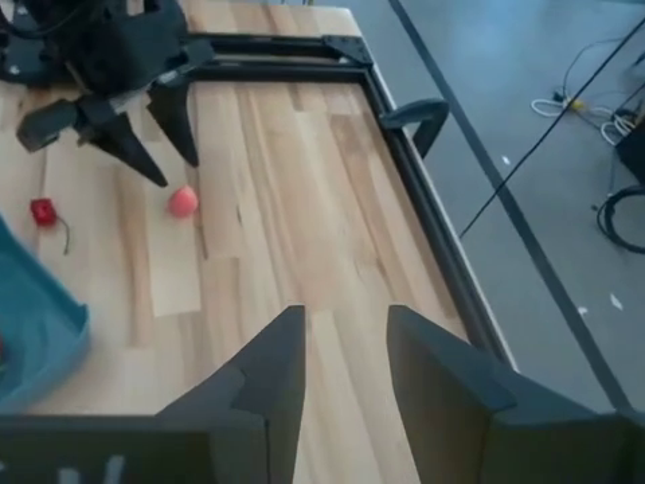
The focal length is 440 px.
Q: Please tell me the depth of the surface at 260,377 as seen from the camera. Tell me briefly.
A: 0.07 m from the camera.
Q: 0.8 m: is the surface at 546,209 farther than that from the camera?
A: Yes.
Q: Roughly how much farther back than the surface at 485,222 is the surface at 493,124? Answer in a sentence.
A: Depth difference is 0.38 m.
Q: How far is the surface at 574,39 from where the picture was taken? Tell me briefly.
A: Roughly 2.81 m.
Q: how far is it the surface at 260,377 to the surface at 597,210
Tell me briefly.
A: Roughly 2.25 m in a straight line.
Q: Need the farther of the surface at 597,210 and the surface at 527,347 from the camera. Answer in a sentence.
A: It's the surface at 597,210.
